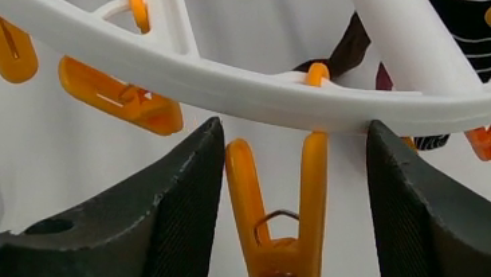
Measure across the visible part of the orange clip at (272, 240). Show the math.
Real span ~ 2.3 cm
Opposite edges: (240, 240), (322, 240)
Span in pixels = 322 - 240 = 82 px
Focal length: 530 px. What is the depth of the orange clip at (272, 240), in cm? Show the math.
Distance from the camera = focal length * real span / span in pixels = 530 * 2.3 / 82 = 14.9 cm
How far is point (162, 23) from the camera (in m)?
0.143
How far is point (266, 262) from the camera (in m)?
0.143
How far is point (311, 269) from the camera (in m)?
0.142
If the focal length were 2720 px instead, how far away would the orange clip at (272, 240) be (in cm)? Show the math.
Distance from the camera = focal length * real span / span in pixels = 2720 * 2.3 / 82 = 76.3 cm
